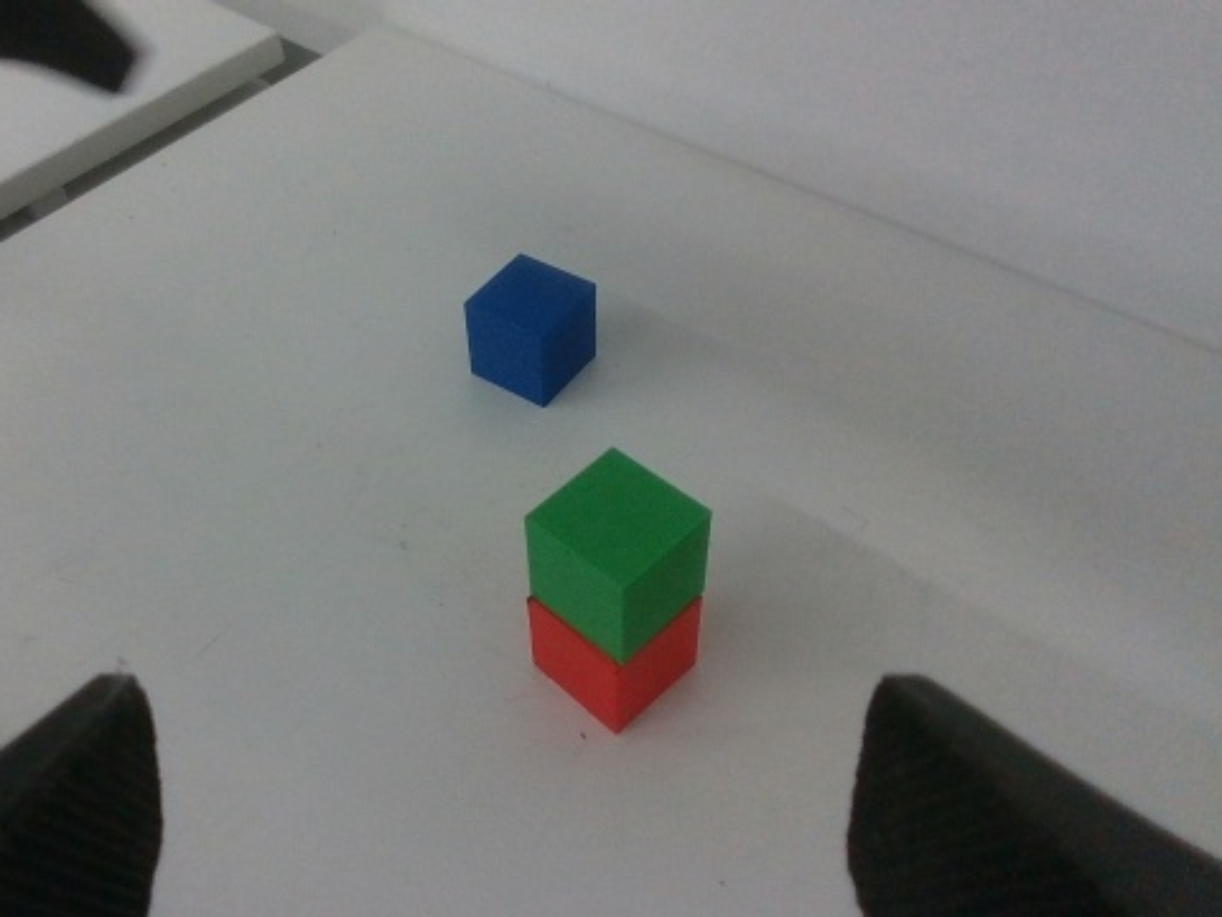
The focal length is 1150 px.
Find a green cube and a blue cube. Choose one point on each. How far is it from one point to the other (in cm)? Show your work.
Green cube: pixel (614, 531), depth: about 42.7 cm
Blue cube: pixel (530, 309), depth: about 58.0 cm
Gap in the image plane: about 10.4 cm
Depth gap = 58.0 - 42.7 = 15.3 cm
Distance = sqrt(gap in the image plane^2 + depth gap^2) = sqrt(10.4^2 + 15.3^2) = 18.5 cm
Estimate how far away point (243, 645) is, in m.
0.530
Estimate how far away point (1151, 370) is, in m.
0.589
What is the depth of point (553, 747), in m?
0.482
